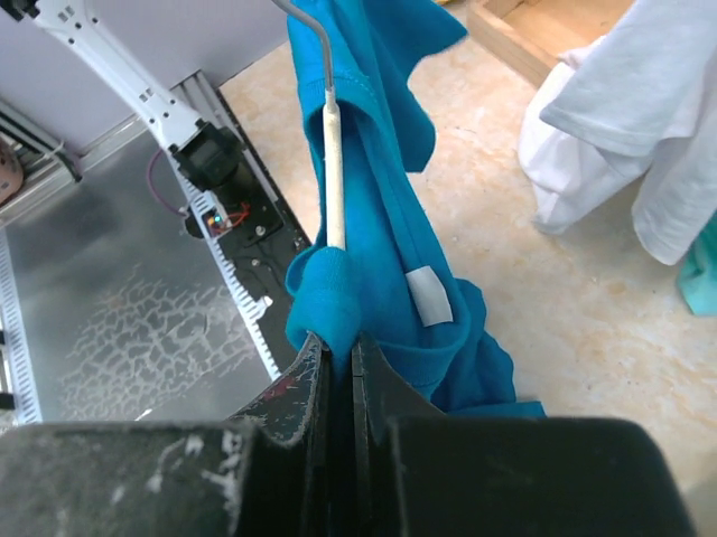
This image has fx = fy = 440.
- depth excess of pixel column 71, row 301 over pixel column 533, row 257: 16.4 cm
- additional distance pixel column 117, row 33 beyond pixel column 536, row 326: 19.9 cm
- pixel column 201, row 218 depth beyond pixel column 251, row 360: 11.2 cm
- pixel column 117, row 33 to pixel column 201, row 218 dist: 34.3 cm
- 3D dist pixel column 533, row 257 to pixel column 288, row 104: 47.6 cm
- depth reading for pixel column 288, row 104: 74.7 cm
